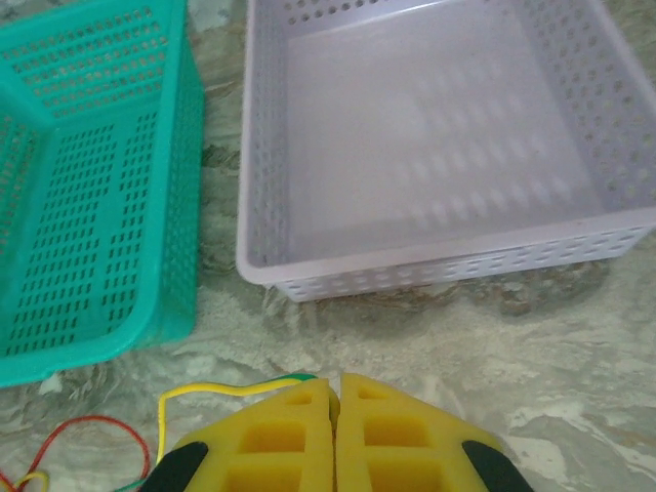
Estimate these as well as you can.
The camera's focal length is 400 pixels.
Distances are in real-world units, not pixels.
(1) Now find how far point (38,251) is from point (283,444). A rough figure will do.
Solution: approximately 42 cm
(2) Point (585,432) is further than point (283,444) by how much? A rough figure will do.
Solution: approximately 16 cm
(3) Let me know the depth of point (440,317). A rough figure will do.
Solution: approximately 28 cm
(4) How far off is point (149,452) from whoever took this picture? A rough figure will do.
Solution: approximately 28 cm
